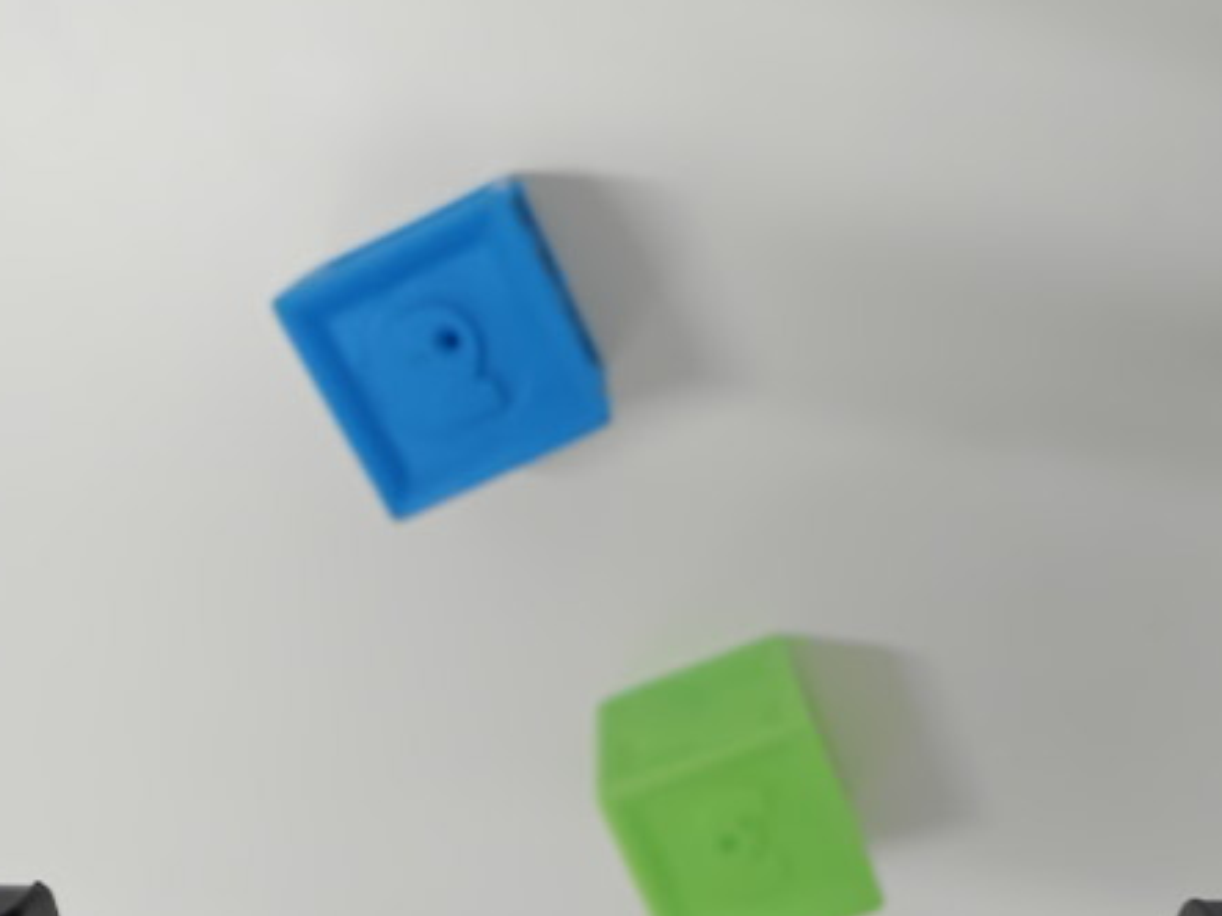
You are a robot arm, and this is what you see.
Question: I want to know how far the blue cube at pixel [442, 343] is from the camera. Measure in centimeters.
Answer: 29.5

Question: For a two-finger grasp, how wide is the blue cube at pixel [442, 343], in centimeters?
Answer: 5.5

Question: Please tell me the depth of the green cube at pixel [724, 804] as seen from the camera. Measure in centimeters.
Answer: 33.0

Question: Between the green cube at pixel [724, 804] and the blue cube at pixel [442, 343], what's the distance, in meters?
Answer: 0.125

